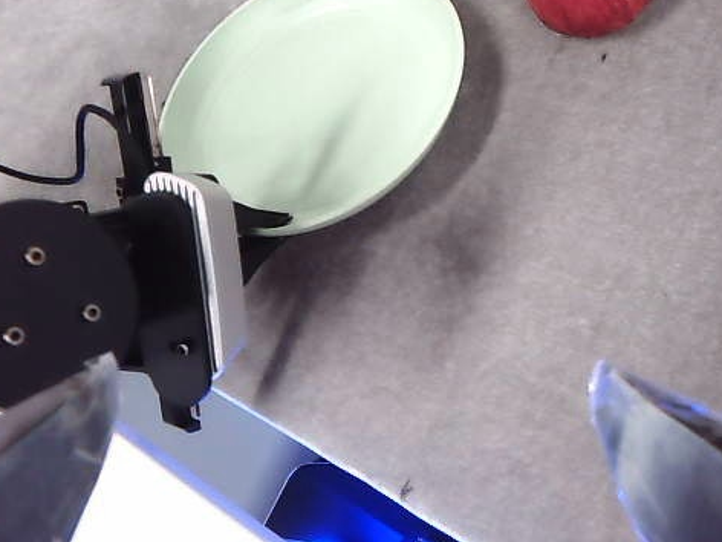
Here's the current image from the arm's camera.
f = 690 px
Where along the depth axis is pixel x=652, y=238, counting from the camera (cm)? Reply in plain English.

Along the camera's viewing axis, pixel x=652, y=238 is 33.3 cm out.

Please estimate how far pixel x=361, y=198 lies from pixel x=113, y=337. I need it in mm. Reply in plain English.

A string stretched from pixel x=361, y=198 to pixel x=113, y=337 would measure 180 mm.

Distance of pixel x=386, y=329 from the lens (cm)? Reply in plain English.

From where the picture was taken, pixel x=386, y=329 is about 37.5 cm away.

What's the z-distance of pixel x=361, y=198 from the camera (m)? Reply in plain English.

The z-distance from the camera to pixel x=361, y=198 is 0.373 m.

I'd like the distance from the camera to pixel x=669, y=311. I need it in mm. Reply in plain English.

In camera coordinates, pixel x=669, y=311 has a depth of 321 mm.

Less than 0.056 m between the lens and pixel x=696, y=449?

no

